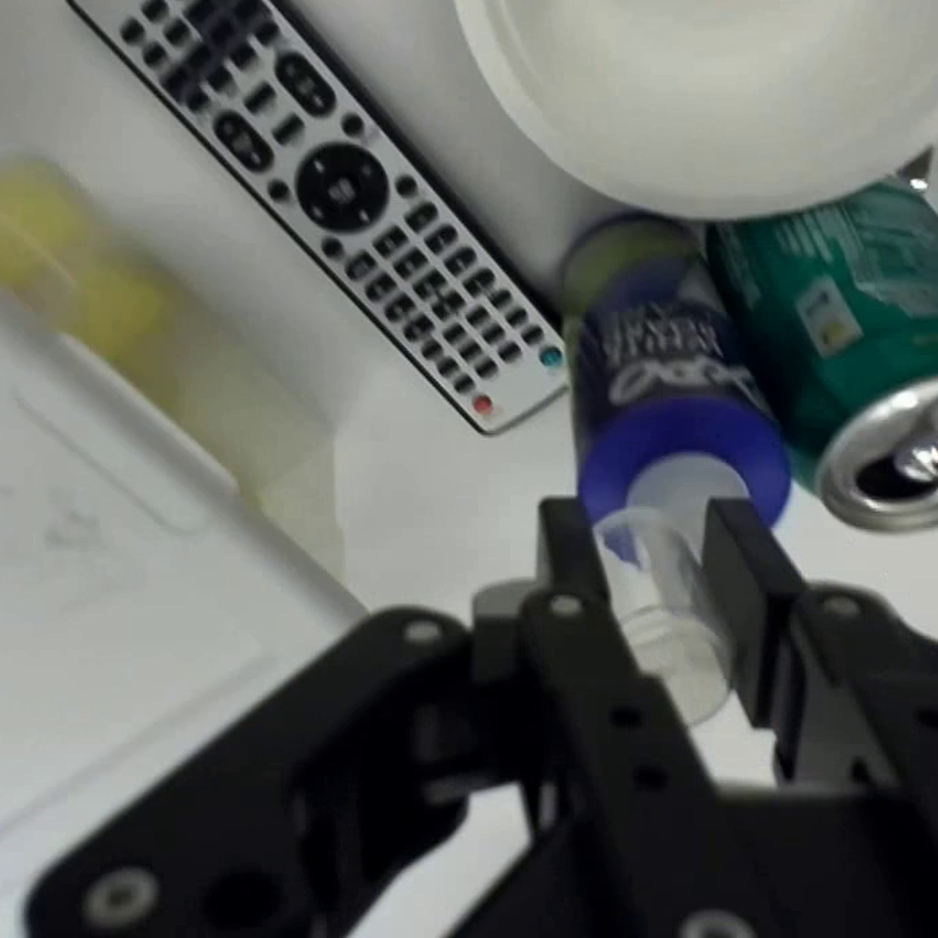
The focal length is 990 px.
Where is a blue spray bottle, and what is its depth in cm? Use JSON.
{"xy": [659, 359], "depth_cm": 24.1}
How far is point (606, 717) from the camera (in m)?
0.097
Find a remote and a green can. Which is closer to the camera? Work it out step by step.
Remote: at (342, 188), depth ~ 31.1 cm
Green can: at (863, 290), depth ~ 25.0 cm
Compare the depths: 25.0 < 31.1
Closer: green can
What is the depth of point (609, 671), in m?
0.108
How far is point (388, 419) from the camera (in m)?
0.380
